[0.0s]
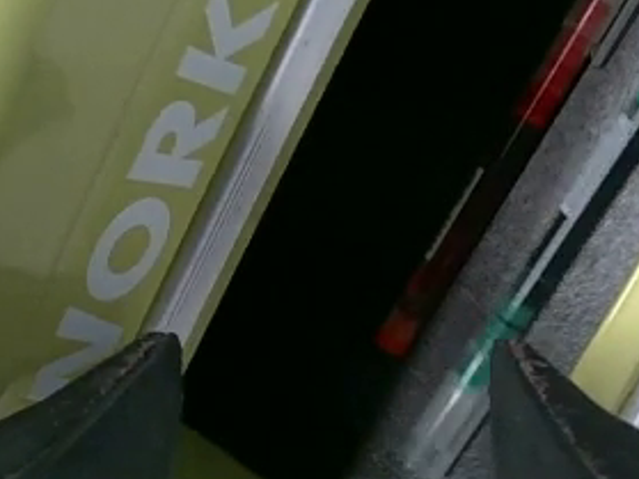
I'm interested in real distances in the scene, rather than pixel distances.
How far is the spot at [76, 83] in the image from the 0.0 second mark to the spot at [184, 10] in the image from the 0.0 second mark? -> 0.019 meters
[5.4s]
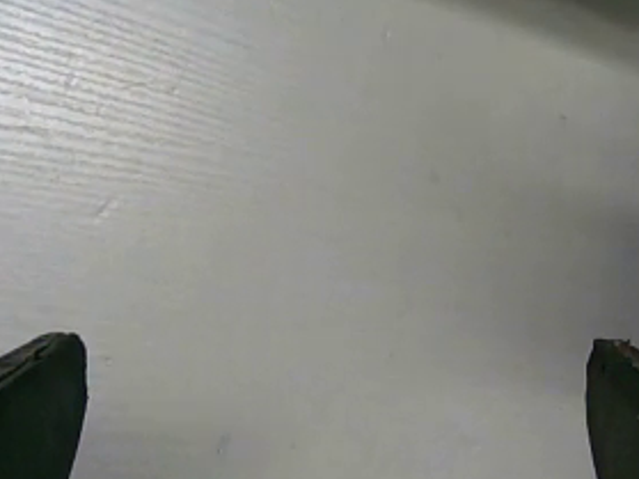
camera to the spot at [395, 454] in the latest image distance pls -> 0.326 meters
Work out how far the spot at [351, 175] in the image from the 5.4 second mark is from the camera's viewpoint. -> 0.315 meters
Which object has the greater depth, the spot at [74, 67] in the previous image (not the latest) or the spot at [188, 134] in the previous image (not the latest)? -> the spot at [188, 134] in the previous image (not the latest)
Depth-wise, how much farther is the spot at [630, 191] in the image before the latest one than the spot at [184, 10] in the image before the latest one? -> 0.122 meters
